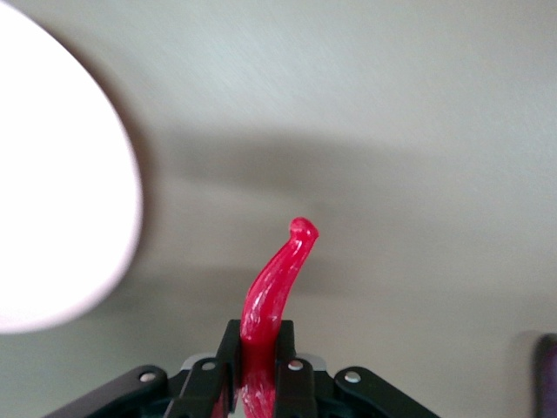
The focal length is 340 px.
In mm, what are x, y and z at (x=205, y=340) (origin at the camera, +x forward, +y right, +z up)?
(257, -58, -97)

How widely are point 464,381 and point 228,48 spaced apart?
1.020ft

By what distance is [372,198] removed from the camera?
230 millimetres

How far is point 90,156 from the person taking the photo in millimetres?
203

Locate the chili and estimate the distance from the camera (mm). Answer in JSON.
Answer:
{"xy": [277, 283], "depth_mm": 145}

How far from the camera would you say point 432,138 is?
220mm

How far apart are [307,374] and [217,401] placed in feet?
0.104

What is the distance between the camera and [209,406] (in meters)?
0.090

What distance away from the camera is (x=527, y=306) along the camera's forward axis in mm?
259

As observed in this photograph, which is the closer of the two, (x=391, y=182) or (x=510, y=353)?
(x=391, y=182)

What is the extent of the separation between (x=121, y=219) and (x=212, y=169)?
0.215 ft

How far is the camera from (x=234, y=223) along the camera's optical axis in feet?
0.759

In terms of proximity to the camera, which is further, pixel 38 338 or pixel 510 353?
pixel 510 353

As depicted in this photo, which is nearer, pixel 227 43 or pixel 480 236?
pixel 227 43

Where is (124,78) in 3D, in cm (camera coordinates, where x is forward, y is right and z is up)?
(20.2, -9.5, 8.1)

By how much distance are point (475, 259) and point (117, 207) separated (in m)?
0.251

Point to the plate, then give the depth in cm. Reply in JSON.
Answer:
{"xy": [52, 192], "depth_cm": 21.1}

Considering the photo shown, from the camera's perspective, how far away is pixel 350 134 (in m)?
0.218

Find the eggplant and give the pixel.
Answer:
[546,374]

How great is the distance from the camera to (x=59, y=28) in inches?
7.61
